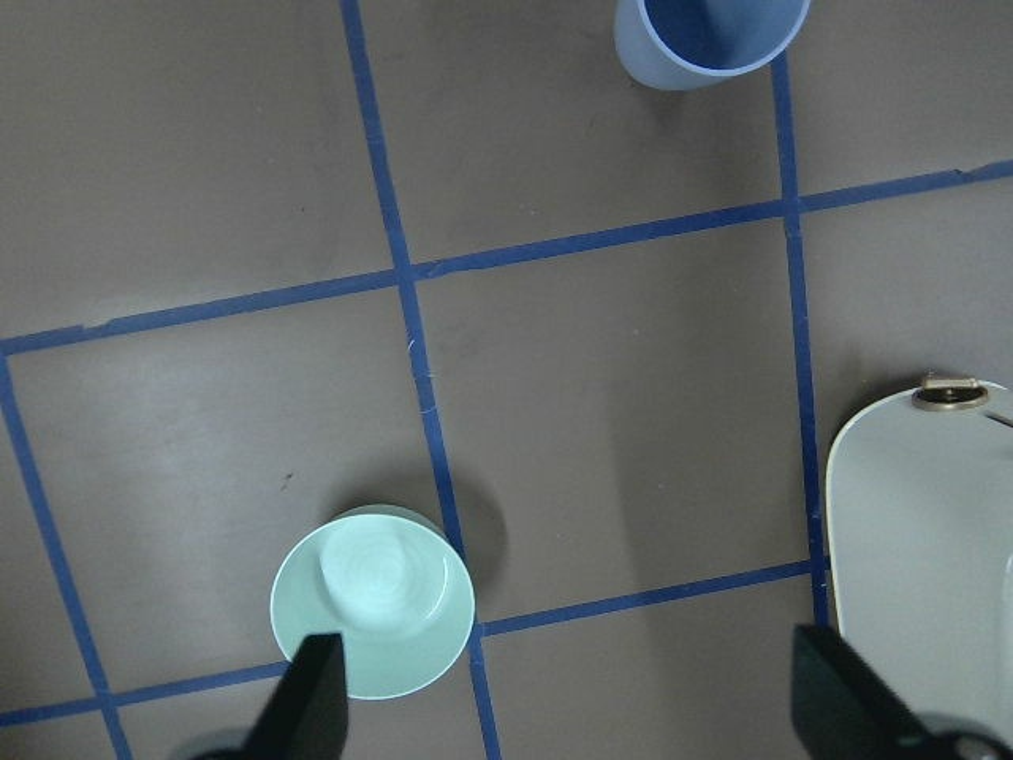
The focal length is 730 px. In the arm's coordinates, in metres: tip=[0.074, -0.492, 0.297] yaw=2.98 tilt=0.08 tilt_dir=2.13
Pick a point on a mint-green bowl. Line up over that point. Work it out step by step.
Mint-green bowl: at (377, 577)
Going straight down, the gripper lands at: (505, 401)
Gap right in the image: about -0.084 m
Gap up in the image: about -0.112 m
Image right, in the arm's axes = (cos(yaw), sin(yaw)) = (cos(2.98), sin(2.98)) = (-0.987, 0.161)
Image up, in the arm's axes = (-sin(yaw), cos(yaw)) = (-0.161, -0.987)
Move = gap right * image right + gap up * image up = -0.084 * (-0.987, 0.161) + (-0.112) * (-0.161, -0.987) = (0.101, 0.097) m
New position = tip + move = (0.074, -0.492) + (0.101, 0.097) = (0.175, -0.395) m
Length of the move = sqrt(0.101^2 + 0.097^2) = 0.140 m
Lined up before the move (within 0.02 m)? 0.140 >= 0.02, so no
